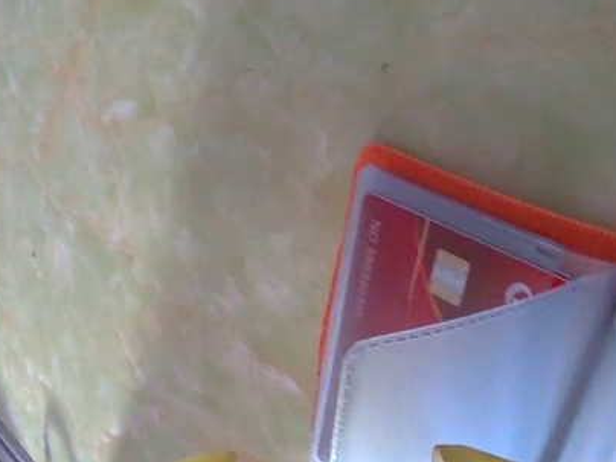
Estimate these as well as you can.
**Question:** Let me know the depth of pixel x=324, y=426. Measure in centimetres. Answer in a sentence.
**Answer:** The distance from the camera to pixel x=324, y=426 is 18.5 cm.

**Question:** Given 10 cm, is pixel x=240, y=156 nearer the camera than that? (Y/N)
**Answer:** N

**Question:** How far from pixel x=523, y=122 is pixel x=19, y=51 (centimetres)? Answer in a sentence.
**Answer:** As the crow flies, pixel x=19, y=51 to pixel x=523, y=122 is 26.5 cm.

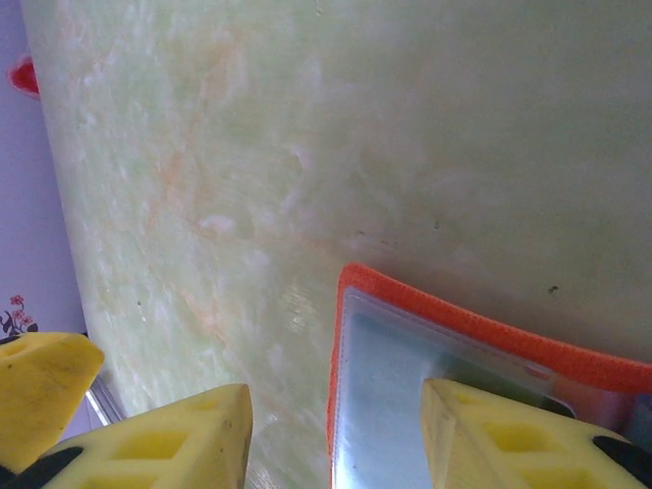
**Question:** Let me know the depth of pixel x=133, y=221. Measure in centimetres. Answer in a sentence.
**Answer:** The distance from the camera to pixel x=133, y=221 is 24.8 cm.

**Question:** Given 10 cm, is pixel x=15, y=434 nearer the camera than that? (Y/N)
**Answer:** N

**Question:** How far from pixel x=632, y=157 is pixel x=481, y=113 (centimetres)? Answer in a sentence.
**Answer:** As the crow flies, pixel x=481, y=113 to pixel x=632, y=157 is 2.8 cm.

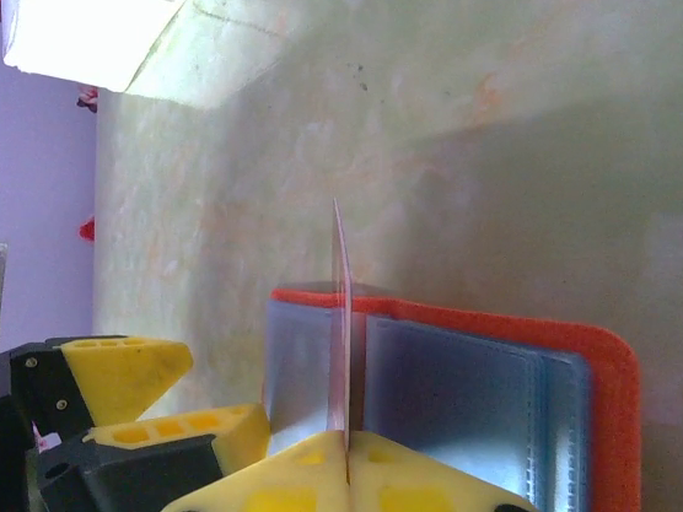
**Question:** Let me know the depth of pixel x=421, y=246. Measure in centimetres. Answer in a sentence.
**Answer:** The distance from the camera to pixel x=421, y=246 is 13.3 cm.

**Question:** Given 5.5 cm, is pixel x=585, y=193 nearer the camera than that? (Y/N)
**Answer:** N

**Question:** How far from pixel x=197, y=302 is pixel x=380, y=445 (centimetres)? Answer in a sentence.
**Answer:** As the crow flies, pixel x=380, y=445 to pixel x=197, y=302 is 21.1 cm.

